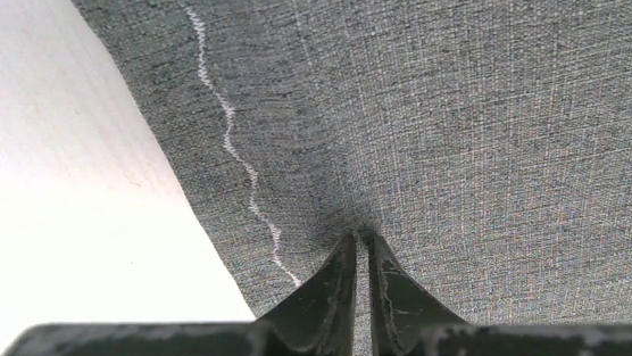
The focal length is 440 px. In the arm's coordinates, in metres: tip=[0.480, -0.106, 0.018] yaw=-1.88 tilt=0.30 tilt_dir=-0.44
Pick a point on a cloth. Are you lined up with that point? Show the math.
Cloth: at (491, 91)
Spot straight below the gripper: (360, 242)
Offset right in the image ≈ 0.036 m
Offset up in the image ≈ 0.054 m
Image right, in the arm's axes = (cos(yaw), sin(yaw)) = (cos(-1.88), sin(-1.88)) = (-0.304, -0.953)
Image up, in the arm's axes = (-sin(yaw), cos(yaw)) = (0.953, -0.304)
Move = offset right × image right + offset up × image up = 0.036 × (-0.304, -0.953) + 0.054 × (0.953, -0.304) = (0.041, -0.051) m
Goal = tip + move = (0.480, -0.106) + (0.041, -0.051) = (0.521, -0.157) m
Length of the move = √(0.041² + (-0.051)²) = 0.065 m
Lined up (within 0.02 m)? 0.065 ≥ 0.02, so no
